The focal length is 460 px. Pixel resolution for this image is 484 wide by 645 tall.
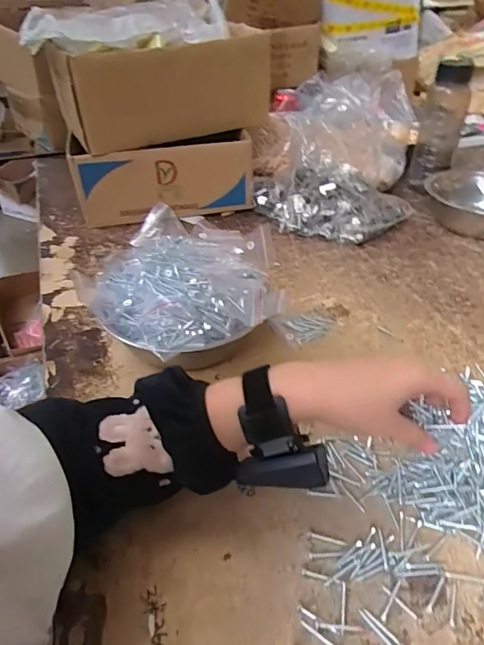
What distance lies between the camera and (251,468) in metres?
0.361

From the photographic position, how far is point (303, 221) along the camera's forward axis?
32.20 inches

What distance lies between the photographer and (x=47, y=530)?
0.290 m

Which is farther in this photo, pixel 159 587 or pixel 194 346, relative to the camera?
pixel 194 346

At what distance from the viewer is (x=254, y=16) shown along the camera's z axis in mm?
1261

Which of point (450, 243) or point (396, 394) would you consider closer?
point (396, 394)

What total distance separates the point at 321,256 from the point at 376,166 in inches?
10.48

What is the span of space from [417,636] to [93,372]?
0.406 meters

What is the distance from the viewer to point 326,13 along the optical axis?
4.489ft

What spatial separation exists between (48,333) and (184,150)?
0.398 metres

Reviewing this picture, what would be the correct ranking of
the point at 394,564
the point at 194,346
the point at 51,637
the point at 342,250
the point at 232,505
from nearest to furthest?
1. the point at 51,637
2. the point at 394,564
3. the point at 232,505
4. the point at 194,346
5. the point at 342,250

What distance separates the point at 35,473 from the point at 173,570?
0.457ft

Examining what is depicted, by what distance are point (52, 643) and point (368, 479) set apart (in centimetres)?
28.2

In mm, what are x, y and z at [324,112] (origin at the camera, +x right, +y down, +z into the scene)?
(151, -385, 846)

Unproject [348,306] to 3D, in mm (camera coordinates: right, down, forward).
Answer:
(150, -23, 652)

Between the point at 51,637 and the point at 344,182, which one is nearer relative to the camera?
the point at 51,637

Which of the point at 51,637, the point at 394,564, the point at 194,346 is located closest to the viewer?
the point at 51,637

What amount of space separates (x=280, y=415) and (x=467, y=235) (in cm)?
65.1

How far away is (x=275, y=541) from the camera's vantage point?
1.267 ft

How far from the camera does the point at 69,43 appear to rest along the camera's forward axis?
2.226 ft

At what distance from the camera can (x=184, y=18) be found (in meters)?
0.779

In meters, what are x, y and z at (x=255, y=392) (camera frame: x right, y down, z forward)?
(0.010, 0.051, 0.339)

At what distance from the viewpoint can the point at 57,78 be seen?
2.559ft
